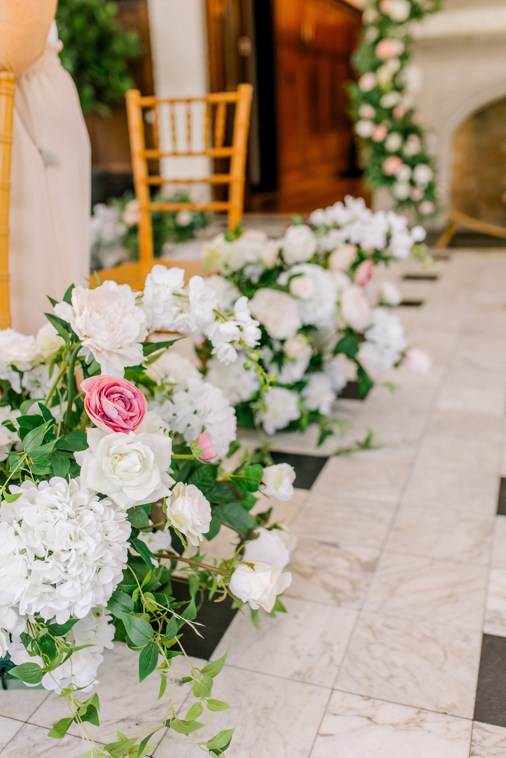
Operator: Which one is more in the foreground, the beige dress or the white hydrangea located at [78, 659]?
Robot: the white hydrangea
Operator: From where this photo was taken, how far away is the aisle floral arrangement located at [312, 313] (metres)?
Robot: 2.20 meters
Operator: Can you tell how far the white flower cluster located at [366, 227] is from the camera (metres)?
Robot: 2.33 meters
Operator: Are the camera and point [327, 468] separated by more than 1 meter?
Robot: yes
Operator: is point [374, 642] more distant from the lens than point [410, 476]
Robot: no
